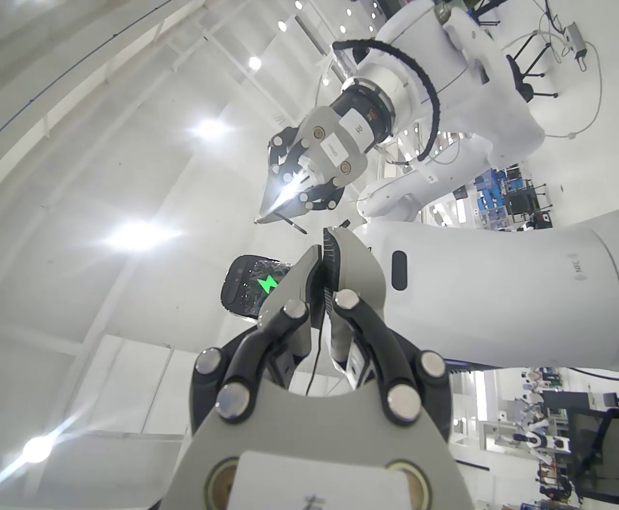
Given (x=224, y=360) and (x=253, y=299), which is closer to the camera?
(x=224, y=360)

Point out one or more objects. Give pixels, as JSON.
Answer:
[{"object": "strap", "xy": [318, 351]}]

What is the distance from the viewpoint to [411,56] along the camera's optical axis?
211 millimetres

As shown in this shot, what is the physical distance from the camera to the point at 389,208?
56.0cm

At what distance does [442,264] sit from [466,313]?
79 mm

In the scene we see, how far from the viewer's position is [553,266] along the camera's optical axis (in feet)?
0.998

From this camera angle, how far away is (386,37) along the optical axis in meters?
0.212

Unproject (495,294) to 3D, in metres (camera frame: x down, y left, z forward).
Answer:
(0.074, -0.252, 0.324)

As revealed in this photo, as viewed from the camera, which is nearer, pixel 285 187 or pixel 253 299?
pixel 285 187

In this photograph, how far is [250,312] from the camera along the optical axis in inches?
20.21

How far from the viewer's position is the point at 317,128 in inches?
8.15

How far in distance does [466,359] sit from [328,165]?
326 mm

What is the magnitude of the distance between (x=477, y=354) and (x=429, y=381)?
33.6 cm

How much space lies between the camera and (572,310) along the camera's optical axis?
27.8cm

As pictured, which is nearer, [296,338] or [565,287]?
[296,338]

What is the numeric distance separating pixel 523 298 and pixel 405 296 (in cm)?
15.5

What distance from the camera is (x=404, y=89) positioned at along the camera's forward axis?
0.699 ft

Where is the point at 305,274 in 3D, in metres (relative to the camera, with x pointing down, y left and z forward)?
(0.014, 0.005, 0.106)
